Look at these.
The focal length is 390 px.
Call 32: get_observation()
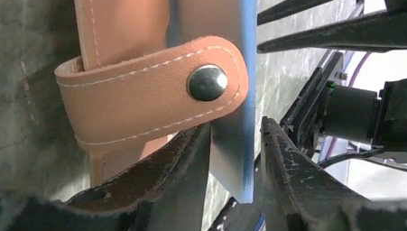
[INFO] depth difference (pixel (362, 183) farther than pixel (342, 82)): 52.2 centimeters.
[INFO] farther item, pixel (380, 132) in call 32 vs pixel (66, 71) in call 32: Pixel (380, 132) in call 32.
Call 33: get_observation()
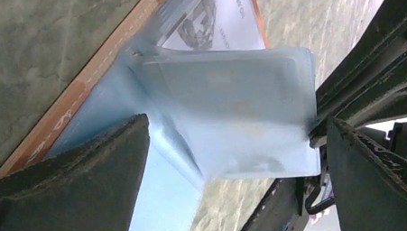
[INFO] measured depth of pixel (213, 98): 15.2 centimeters.
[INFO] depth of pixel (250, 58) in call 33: 13.3 centimeters.
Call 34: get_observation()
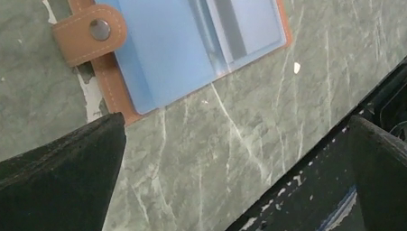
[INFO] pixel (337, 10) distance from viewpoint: 36.2 centimeters.
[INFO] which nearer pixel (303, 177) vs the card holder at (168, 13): The card holder at (168, 13).
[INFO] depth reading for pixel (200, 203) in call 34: 26.7 centimeters.
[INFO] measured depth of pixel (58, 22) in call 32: 13.0 centimeters.
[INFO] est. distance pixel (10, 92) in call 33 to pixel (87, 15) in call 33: 3.3 centimeters.
